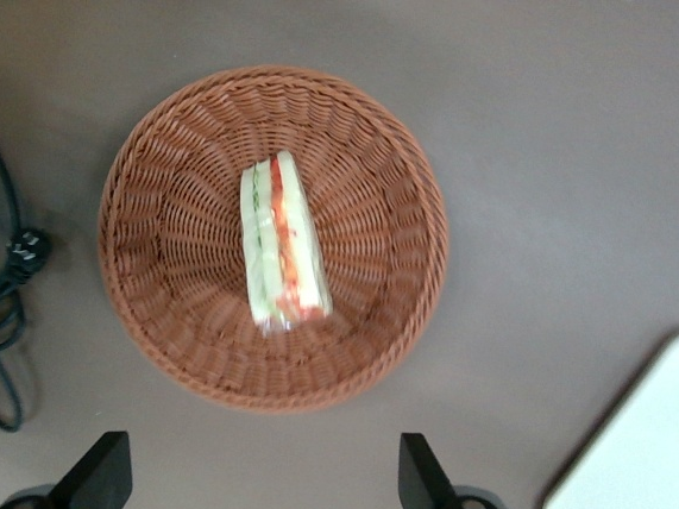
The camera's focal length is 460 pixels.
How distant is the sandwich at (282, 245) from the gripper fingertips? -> around 19.4 cm
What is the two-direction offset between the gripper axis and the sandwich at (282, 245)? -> 0.2 cm to the left and 5.6 cm up
